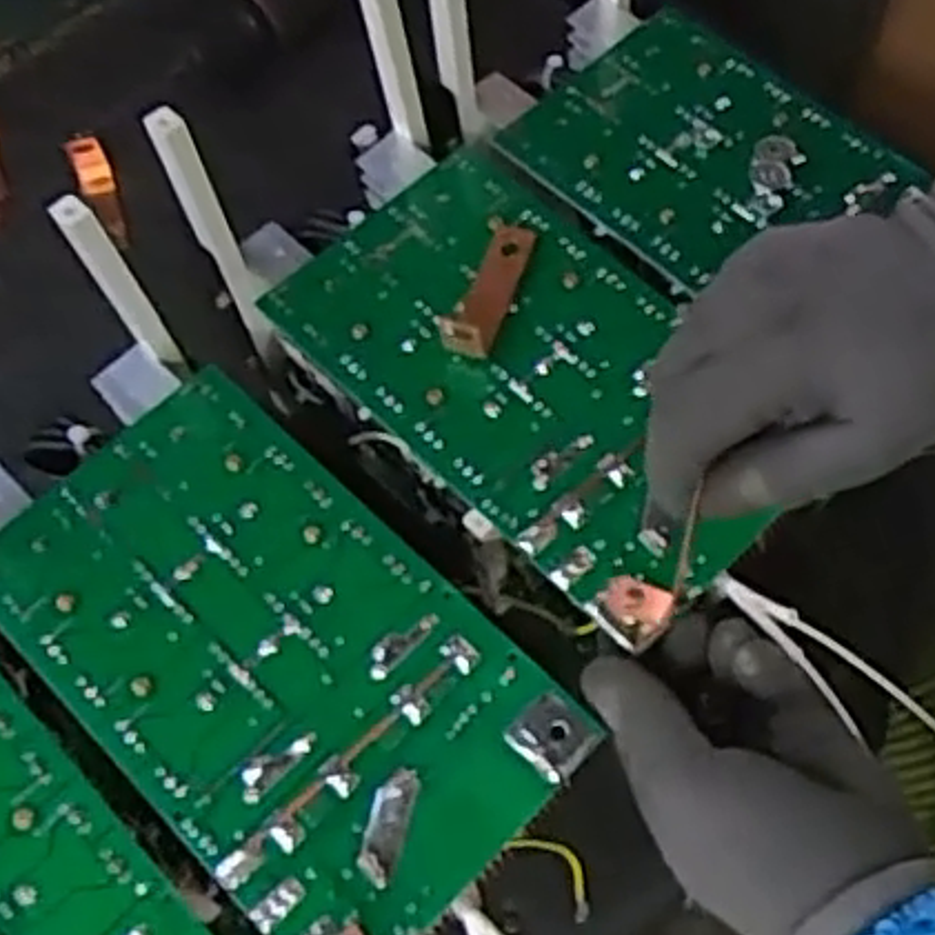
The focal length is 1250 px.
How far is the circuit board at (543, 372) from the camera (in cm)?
52.2
